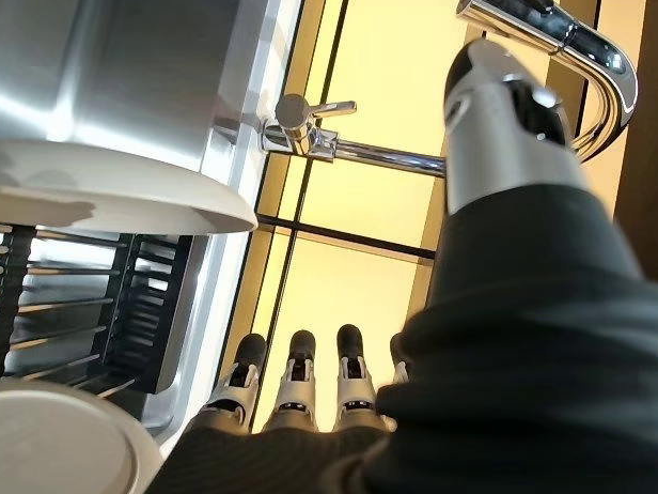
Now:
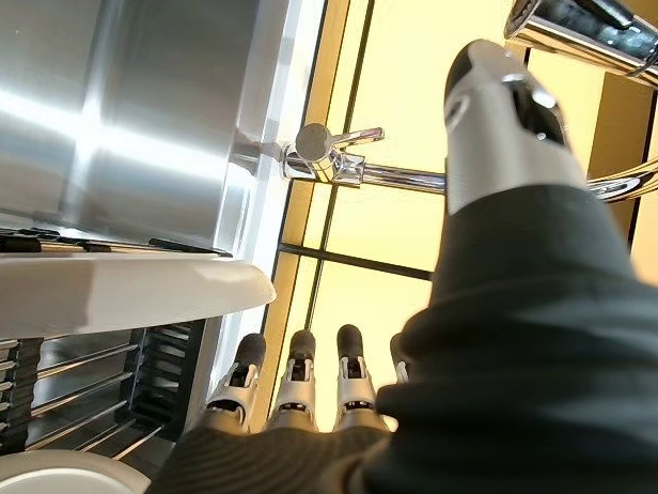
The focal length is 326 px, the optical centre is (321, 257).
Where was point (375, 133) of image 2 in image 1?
[348, 106]
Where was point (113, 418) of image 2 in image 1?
[86, 370]
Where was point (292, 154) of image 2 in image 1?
[270, 127]
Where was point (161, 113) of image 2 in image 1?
[145, 76]
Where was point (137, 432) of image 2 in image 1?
[109, 385]
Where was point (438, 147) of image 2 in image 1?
[404, 134]
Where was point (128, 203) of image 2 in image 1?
hidden
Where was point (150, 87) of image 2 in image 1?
[134, 50]
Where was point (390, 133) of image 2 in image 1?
[361, 119]
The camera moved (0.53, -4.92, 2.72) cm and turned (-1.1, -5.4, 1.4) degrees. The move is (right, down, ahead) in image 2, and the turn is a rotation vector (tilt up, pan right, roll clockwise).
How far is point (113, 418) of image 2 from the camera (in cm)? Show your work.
Match in image 1: (86, 370)
Lens distortion: small
Corrected for the turn = (86, 370) rotated by (1.1, 5.4, -1.4) degrees = (134, 362)
Shift in y = 362 - 418 = -56 px
Pixels from centre = 362 - 257 = 105 px
Depth = (focal length * move down - pixels from centre * move ahead) / shift = (326 * (-4.92) - 105 * 2.72) / (-56) = (-1603.92 - 285.6) / (-56) = -1889.52 / (-56) = 33.7 cm
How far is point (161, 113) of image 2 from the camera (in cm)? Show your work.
Match in image 1: (145, 76)
Lens distortion: small
Corrected for the turn = (145, 76) rotated by (1.1, 5.4, -1.4) degrees = (177, 80)
Shift in y = 80 - 113 = -33 px
Pixels from centre = 80 - 257 = -177 px
Depth = (focal length * move down - pixels from centre * move ahead) / shift = (326 * (-4.92) - (-177) * 2.72) / (-33) = (-1603.92 - (-481.44)) / (-33) = -1122.48 / (-33) = 34.0 cm
